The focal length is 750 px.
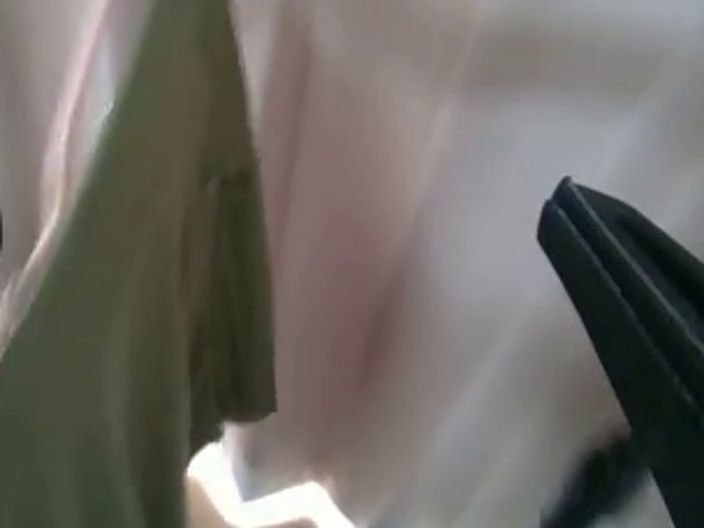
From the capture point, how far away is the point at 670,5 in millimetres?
496

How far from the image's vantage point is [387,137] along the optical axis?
23.43 inches

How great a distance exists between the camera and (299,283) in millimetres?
744

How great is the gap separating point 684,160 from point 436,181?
0.17 metres

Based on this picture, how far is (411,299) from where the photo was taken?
2.463ft

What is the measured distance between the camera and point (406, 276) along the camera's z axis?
28.63 inches

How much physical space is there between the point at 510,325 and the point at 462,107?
0.26m

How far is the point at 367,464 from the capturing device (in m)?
0.99

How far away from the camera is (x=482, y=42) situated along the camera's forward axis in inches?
20.79

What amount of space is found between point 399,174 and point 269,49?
5.92 inches

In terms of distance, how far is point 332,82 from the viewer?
55.7 centimetres

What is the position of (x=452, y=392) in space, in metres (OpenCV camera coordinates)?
(0.103, 0.138, 0.849)

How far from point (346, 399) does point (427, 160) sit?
37.8 cm

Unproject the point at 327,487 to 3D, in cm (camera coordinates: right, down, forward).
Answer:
(-3.8, 30.8, 106.0)

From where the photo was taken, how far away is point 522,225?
658 millimetres

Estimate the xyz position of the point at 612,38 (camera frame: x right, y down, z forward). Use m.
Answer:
(0.165, -0.146, 0.516)

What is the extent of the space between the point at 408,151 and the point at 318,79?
96 mm

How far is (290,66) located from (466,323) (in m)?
0.33
